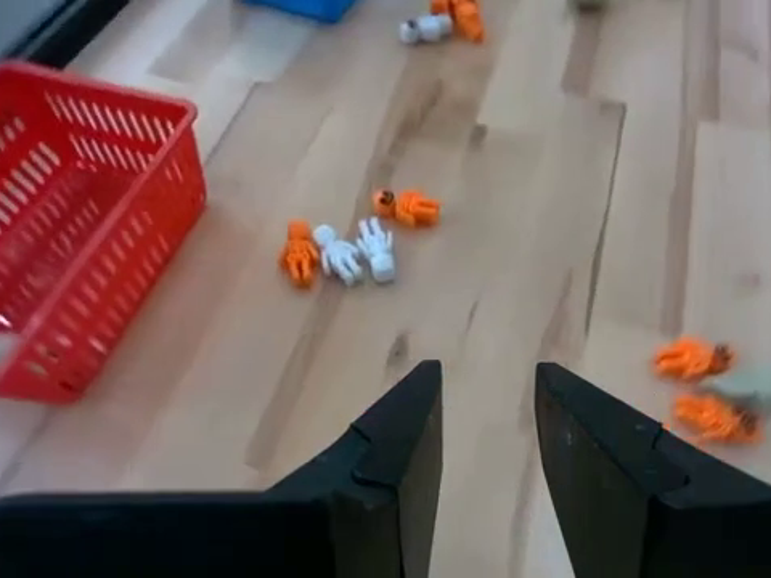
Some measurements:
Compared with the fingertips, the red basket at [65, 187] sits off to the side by twenty-two centimetres to the left.
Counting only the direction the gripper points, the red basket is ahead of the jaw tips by nineteen centimetres.
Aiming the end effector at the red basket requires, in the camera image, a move up.
